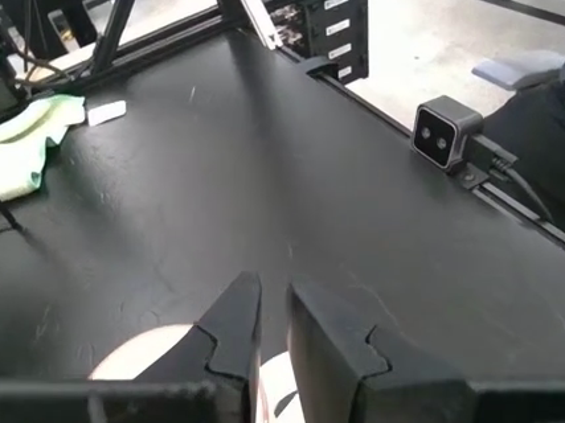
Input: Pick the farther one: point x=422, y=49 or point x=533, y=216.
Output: point x=422, y=49
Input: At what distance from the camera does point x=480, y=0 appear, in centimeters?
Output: 252.7cm
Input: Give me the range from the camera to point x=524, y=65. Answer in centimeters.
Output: 84.0cm
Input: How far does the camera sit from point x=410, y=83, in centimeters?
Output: 207.3cm
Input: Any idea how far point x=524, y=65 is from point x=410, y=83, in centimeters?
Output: 128.3cm
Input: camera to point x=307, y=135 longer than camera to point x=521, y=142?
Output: no
